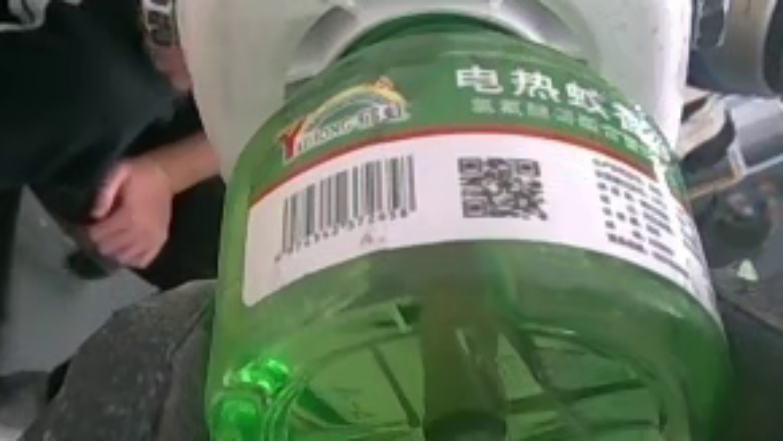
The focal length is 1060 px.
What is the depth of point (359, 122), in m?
0.081
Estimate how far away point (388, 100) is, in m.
0.082
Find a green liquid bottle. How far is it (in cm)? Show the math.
Location: (472, 348)
Edges: (221, 263), (713, 311)
Span in pixels = sqrt((713 - 221)^2 + (311 - 263)^2) = 494 px
Real span ≈ 3.8 cm
Distance from the camera = focal length * real span / span in pixels = 1060 * 3.8 / 494 = 8.2 cm
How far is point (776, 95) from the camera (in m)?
0.339
